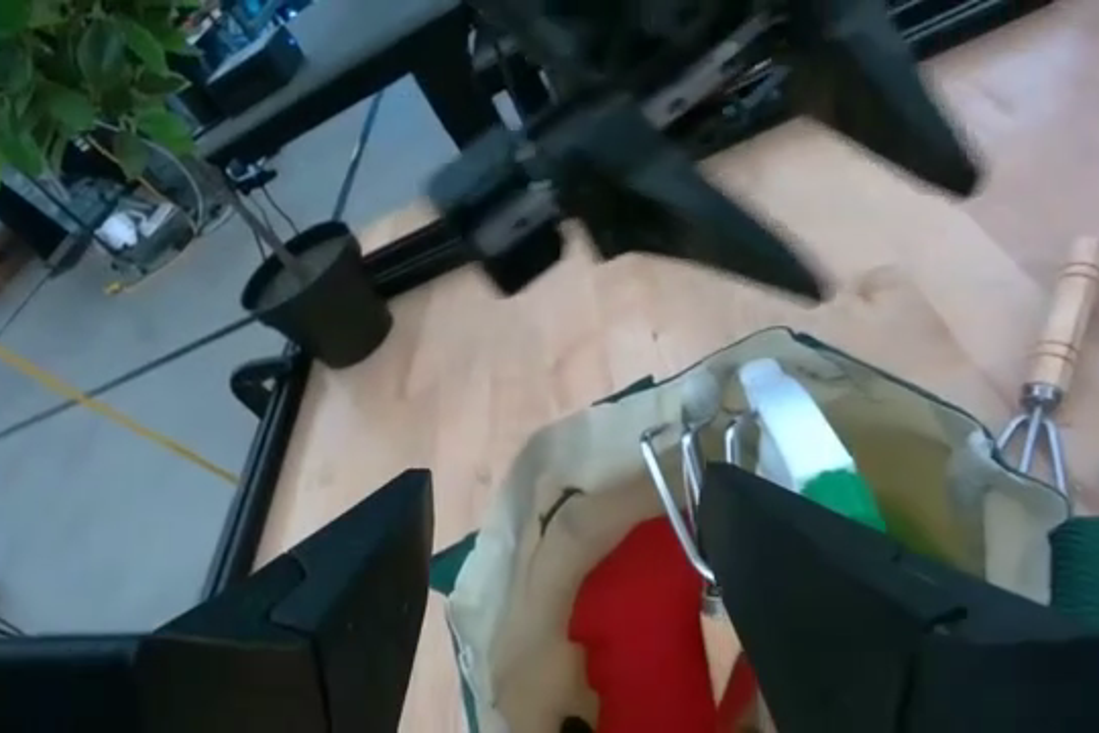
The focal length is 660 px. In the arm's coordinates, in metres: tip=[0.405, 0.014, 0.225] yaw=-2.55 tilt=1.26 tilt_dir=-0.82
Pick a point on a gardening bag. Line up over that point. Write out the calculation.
Gardening bag: at (971, 512)
Spot straight below the gripper: below the image
Offset right in the image ≈ 0.079 m
Offset up in the image ≈ 0.041 m
Image right, in the arm's axes = (cos(yaw), sin(yaw)) = (cos(-2.55), sin(-2.55)) = (-0.830, -0.558)
Image up, in the arm's axes = (-sin(yaw), cos(yaw)) = (0.558, -0.830)
Move = offset right · image right + offset up · image up = 0.079 · (-0.830, -0.558) + 0.041 · (0.558, -0.830) = (-0.043, -0.078) m
New position = tip + move = (0.405, 0.014) + (-0.043, -0.078) = (0.362, -0.064) m
Length of the move = √((-0.043)² + (-0.078)²) = 0.089 m
Already lined up (within 0.02 m)? 0.089 ≥ 0.02, so no
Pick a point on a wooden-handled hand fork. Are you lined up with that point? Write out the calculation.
Wooden-handled hand fork: at (1079, 275)
Spot straight below the gripper: below the image
Offset right in the image ≈ 0.206 m
Offset up in the image ≈ 0.204 m
Image right, in the arm's axes = (cos(yaw), sin(yaw)) = (cos(-2.55), sin(-2.55)) = (-0.830, -0.558)
Image up, in the arm's axes = (-sin(yaw), cos(yaw)) = (0.558, -0.830)
Move = offset right · image right + offset up · image up = 0.206 · (-0.830, -0.558) + 0.204 · (0.558, -0.830) = (-0.057, -0.284) m
New position = tip + move = (0.405, 0.014) + (-0.057, -0.284) = (0.348, -0.270) m
Length of the move = √((-0.057)² + (-0.284)²) = 0.290 m
Lined up (within 0.02 m)? 0.290 ≥ 0.02, so no
